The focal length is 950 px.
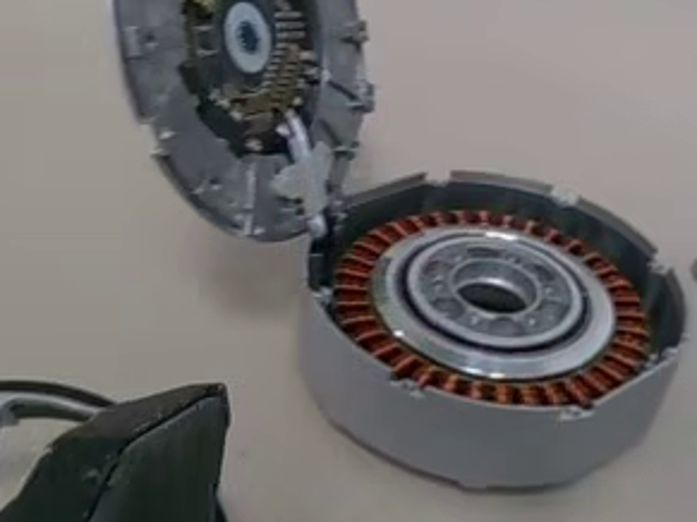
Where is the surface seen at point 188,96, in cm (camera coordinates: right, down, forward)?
(-3.1, -3.2, 19.4)

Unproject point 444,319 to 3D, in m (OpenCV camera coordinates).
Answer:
(0.021, 0.013, 0.207)

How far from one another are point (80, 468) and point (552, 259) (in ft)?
0.549

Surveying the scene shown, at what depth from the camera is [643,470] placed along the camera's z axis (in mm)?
213

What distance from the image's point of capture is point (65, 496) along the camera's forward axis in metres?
0.074

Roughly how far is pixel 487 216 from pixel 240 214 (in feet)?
0.225

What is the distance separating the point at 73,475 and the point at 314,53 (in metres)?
0.170

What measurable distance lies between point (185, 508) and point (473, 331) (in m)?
0.120

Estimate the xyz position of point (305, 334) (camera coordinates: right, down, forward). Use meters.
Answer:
(-0.009, 0.016, 0.212)

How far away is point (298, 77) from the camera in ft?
0.744

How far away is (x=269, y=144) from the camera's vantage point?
21.8 centimetres

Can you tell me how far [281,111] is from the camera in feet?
0.720

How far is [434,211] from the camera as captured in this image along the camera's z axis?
0.807 ft

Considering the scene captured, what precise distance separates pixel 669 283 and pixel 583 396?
40 millimetres

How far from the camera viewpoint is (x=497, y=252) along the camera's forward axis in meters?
0.230

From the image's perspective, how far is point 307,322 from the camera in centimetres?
20.9

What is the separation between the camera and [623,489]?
0.681 feet

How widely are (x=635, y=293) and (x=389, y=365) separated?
0.215ft
